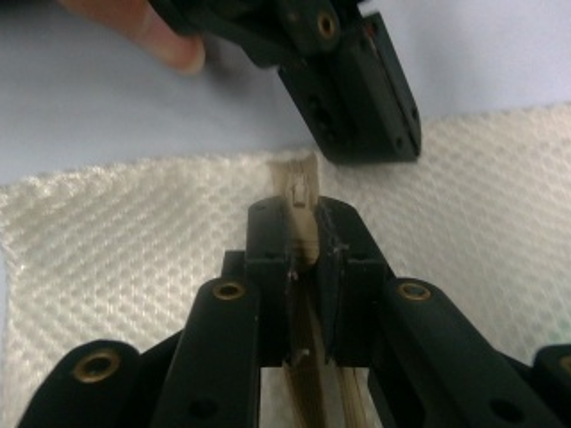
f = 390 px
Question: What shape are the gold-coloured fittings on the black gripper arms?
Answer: Round, like rings

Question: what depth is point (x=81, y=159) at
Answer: From where the picture was taken, point (x=81, y=159) is about 0.124 meters away.

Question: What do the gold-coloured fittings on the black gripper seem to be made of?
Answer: Metal, perhaps brass

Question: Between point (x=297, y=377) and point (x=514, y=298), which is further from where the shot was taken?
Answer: When point (x=514, y=298) and point (x=297, y=377) are compared by camera distance, the farther is point (x=514, y=298).

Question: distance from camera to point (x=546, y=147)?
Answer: From the lens, point (x=546, y=147) is about 0.130 meters away.

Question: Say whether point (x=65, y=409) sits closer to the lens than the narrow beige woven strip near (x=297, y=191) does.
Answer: Yes.

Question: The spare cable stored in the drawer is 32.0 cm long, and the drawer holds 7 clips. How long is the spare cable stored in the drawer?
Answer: 32.0 cm

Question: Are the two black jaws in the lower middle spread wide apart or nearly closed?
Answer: Nearly closed

